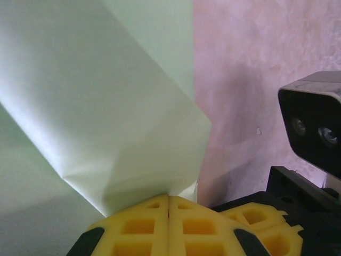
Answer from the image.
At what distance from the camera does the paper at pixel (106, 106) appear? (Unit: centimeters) 6.2
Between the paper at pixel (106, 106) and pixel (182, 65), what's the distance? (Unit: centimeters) 3.8
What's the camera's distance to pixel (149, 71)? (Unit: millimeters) 72
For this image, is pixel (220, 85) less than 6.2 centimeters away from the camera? no
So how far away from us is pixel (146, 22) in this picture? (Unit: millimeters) 69
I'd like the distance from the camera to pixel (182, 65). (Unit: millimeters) 85
